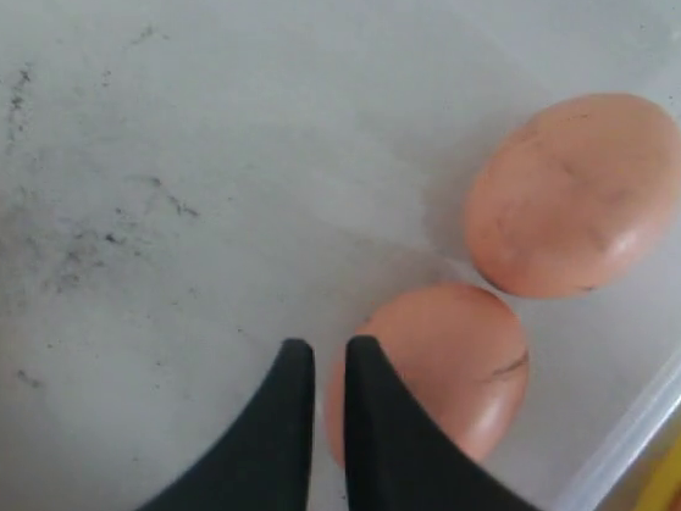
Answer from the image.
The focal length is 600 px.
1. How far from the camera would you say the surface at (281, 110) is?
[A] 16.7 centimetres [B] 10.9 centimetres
[A] 16.7 centimetres
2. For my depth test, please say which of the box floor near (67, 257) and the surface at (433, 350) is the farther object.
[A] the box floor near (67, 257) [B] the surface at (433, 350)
[A] the box floor near (67, 257)
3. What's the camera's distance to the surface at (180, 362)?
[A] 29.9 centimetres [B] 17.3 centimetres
[B] 17.3 centimetres
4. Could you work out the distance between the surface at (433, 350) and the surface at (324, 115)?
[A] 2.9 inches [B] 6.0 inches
[A] 2.9 inches
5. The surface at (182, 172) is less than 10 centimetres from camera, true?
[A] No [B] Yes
[A] No
